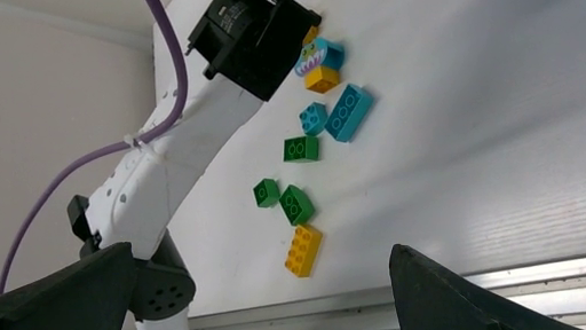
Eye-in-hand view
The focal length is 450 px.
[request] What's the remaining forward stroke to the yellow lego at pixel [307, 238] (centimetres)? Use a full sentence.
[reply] Along the gripper's pointing direction, the yellow lego at pixel [307, 238] lies ahead of the fingertips by 25.2 cm.
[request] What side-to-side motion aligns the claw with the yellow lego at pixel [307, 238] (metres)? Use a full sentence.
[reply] To be in line with the yellow lego at pixel [307, 238], the fingertips should slide 0.042 m right.
